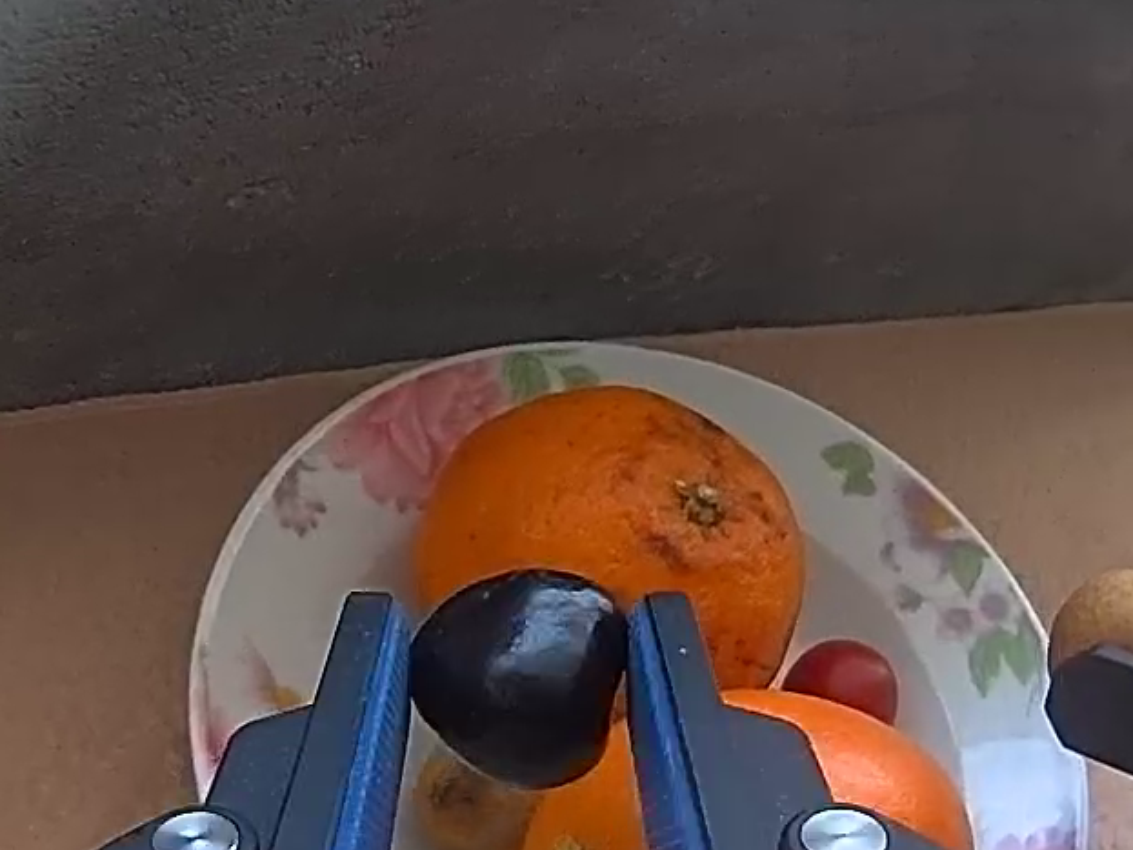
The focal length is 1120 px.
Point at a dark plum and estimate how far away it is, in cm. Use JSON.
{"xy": [519, 674], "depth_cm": 11.4}
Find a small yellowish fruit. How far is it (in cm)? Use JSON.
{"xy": [468, 809], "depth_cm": 17.9}
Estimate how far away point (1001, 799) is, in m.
0.202
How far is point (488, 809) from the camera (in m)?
0.178
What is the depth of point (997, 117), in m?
0.268
